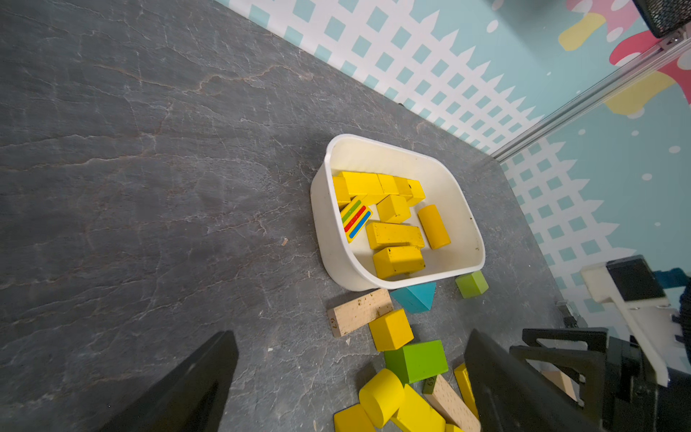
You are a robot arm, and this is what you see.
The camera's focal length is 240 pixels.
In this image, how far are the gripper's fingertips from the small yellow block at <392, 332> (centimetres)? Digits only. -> 15.9
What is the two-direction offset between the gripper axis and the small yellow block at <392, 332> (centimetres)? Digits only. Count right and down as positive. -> [4.3, 11.8]
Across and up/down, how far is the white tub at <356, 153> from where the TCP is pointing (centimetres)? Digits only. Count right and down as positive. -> [1.0, -1.1]
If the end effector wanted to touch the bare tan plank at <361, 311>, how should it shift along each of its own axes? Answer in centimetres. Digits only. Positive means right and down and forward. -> [1.3, 10.7, 11.2]
